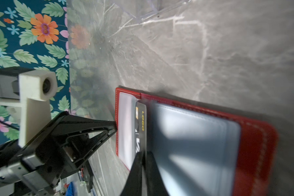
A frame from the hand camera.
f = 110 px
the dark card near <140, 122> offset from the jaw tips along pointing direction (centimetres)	2.6
